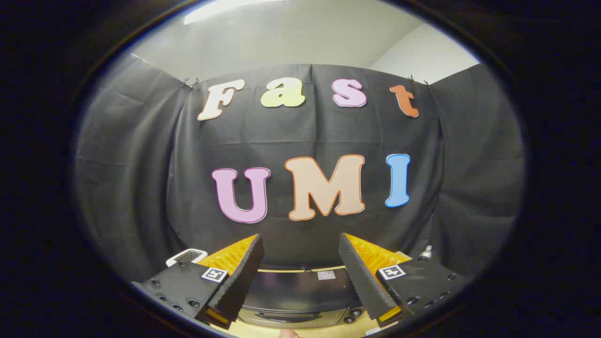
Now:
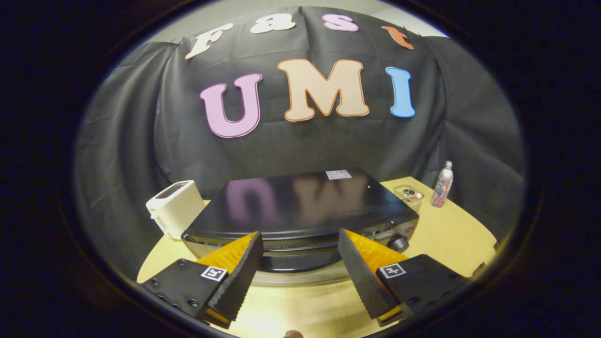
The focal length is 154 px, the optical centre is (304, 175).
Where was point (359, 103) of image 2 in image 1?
[356, 202]
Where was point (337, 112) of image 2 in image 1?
[335, 212]
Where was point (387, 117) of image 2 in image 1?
[381, 209]
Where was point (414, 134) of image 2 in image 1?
[405, 219]
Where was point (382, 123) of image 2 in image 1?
[376, 215]
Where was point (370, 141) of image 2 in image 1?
[363, 232]
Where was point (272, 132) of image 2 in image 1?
[277, 224]
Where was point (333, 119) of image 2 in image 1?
[332, 217]
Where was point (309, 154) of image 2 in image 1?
[308, 245]
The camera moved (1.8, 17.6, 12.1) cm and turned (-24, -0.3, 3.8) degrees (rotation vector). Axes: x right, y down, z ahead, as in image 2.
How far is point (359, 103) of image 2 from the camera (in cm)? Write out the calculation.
Match in image 1: (356, 202)
Lens distortion: too large to triangulate
Depth ≈ 55.3 cm
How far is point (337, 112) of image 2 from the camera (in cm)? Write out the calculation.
Match in image 1: (335, 212)
Lens distortion: too large to triangulate
Depth ≈ 56.9 cm
